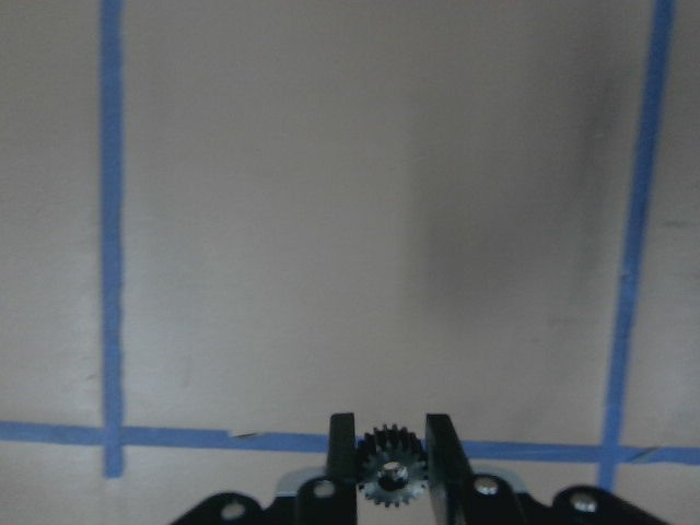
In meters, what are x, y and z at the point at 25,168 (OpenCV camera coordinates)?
(-0.146, -0.040, 0.222)

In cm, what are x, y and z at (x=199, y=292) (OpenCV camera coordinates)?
(-7.3, 1.6, 23.4)

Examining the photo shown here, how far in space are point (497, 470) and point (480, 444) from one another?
16mm

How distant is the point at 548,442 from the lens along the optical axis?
25.5 cm

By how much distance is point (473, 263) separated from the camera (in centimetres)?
23.9

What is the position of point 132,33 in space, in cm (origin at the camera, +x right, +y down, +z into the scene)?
(-9.6, -9.7, 21.7)

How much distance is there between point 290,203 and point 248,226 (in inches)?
0.86

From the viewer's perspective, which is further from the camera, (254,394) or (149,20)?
(254,394)

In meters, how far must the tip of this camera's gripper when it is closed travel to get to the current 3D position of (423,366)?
0.089

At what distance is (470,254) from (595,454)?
0.407ft

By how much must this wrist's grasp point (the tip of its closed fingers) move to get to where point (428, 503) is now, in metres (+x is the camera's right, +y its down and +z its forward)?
(0.026, 0.065, 0.098)

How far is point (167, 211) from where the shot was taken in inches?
8.99

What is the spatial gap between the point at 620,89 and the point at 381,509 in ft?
0.765

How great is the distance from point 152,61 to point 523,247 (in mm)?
187

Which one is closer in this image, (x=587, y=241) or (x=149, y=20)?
(x=149, y=20)

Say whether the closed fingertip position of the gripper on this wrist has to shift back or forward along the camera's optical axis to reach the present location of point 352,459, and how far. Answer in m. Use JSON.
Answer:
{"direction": "back", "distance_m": 0.031}

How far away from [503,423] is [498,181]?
0.394 ft

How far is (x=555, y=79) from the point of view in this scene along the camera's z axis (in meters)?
0.229

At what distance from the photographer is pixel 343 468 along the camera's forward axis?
0.124 meters

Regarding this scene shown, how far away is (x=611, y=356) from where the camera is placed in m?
0.250

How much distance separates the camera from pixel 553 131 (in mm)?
232

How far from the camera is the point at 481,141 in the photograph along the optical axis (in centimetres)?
23.1

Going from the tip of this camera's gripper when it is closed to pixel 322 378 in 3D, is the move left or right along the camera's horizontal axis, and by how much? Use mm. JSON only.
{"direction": "left", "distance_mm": 27}

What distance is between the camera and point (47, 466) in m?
0.243
